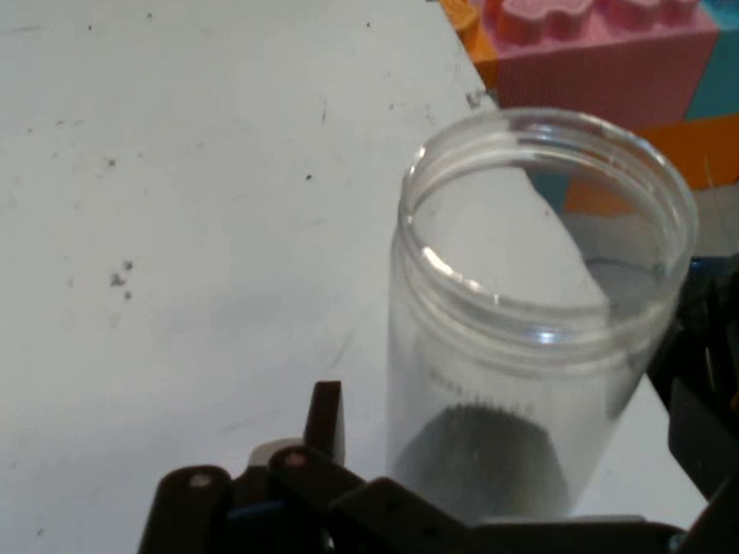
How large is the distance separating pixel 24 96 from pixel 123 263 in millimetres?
173

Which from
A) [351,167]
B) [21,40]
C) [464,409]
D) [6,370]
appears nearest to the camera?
[464,409]

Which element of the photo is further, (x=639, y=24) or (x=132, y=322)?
(x=639, y=24)

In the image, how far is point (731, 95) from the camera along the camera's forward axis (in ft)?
3.446

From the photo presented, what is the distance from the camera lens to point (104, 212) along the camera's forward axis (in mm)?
414

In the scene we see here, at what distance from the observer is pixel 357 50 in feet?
1.687

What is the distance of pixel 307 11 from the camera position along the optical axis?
1.791 feet

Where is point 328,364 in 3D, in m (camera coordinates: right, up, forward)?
(-0.020, -0.042, 0.347)

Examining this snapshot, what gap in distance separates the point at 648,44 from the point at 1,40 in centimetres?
76.4

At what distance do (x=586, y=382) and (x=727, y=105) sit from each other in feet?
3.470

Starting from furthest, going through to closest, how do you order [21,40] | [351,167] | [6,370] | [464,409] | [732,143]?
[732,143] > [21,40] > [351,167] > [6,370] > [464,409]

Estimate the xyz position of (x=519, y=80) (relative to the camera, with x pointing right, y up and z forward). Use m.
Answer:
(0.194, 0.255, 0.960)

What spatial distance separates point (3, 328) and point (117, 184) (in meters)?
0.108

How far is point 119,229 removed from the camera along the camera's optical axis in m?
0.406

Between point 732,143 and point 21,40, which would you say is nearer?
point 21,40

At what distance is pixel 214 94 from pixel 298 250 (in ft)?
0.499

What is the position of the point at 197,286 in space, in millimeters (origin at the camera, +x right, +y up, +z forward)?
(-88, -5, 378)

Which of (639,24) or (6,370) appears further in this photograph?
(639,24)

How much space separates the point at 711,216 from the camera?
1228 mm

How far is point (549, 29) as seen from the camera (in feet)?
3.061

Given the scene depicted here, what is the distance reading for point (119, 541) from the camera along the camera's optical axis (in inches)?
11.59

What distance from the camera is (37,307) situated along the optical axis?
0.371 metres

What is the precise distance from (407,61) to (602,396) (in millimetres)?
384
